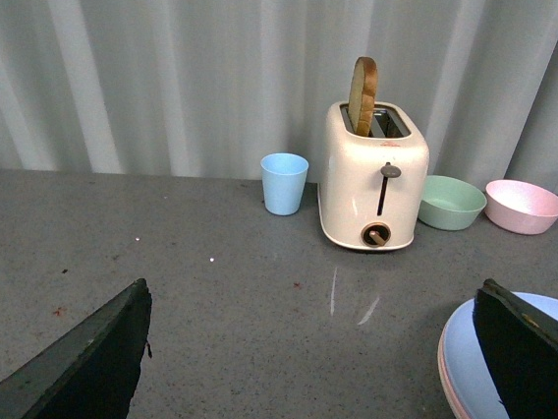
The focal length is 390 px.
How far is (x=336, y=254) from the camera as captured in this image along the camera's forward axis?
0.576m

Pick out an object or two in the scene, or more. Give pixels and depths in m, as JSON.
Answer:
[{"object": "cream toaster", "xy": [373, 178], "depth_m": 0.504}]

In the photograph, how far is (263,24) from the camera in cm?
61.2

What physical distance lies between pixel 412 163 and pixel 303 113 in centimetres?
28.6

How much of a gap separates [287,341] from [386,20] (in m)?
0.522

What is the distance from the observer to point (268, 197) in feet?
2.123

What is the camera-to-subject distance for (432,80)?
0.659 meters

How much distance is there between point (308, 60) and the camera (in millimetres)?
676

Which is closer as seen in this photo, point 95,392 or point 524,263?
point 95,392

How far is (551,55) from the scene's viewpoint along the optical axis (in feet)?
2.048

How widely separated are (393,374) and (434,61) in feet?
1.639

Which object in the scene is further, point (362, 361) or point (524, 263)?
point (524, 263)

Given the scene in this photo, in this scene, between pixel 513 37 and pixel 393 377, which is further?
pixel 513 37

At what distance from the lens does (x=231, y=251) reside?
0.572 meters

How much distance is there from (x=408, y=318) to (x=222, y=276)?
0.241m

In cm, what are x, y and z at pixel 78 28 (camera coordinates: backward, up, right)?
(-61.7, 28.8, -31.9)

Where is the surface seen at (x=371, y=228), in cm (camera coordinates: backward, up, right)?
(-53.8, -2.6, 12.7)

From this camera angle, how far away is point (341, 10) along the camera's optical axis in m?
0.615
